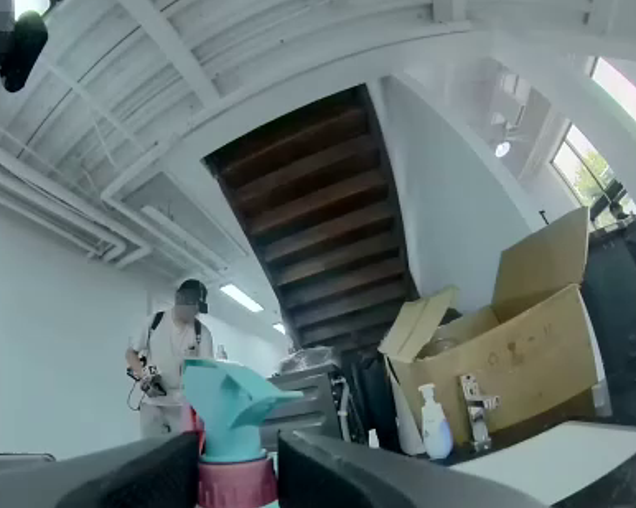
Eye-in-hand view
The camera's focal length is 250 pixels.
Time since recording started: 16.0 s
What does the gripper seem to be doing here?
Gripping a spray bottle
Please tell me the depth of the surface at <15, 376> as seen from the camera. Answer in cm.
Its depth is about 64 centimeters.
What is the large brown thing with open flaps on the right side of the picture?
Box
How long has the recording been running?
The recording has been running for 16.0 seconds.
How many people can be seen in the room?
One person
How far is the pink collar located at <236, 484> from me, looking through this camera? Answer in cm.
Depth: 6 centimeters.
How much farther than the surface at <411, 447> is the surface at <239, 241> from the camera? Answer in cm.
Around 123 centimeters deeper.
